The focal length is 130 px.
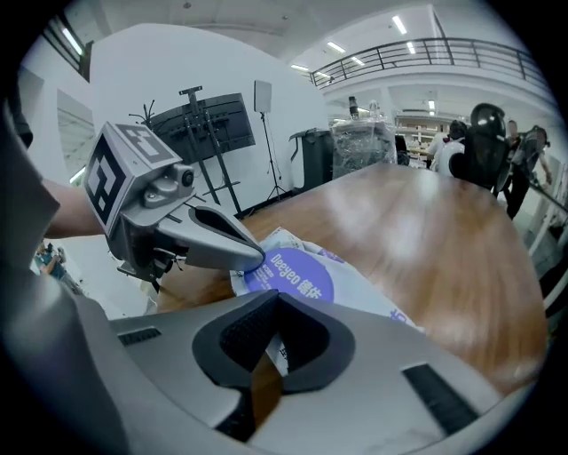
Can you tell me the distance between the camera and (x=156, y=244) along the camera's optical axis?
9.4 centimetres

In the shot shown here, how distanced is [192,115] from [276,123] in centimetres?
123.0

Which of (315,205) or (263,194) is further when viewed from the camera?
(263,194)

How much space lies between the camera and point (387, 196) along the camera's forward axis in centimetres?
27.5

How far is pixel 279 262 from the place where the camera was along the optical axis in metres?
0.137

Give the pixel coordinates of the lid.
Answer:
(288,274)

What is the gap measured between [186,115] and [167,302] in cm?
166.5

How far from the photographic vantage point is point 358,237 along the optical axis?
190 millimetres

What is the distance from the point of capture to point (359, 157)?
3.174ft

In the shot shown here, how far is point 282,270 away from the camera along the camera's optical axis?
13.0cm

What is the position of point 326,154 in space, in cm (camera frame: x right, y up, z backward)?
(57.1, 89.8, -153.4)

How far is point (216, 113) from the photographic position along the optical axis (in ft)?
3.656

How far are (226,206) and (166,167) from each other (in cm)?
189.7

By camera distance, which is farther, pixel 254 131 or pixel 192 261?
pixel 254 131

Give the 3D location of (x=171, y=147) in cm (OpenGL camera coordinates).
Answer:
(-111.2, 79.7, -102.6)

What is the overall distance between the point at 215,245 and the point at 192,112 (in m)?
1.673

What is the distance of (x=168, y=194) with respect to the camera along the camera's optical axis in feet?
0.335

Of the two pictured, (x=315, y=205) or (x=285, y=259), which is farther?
(x=315, y=205)
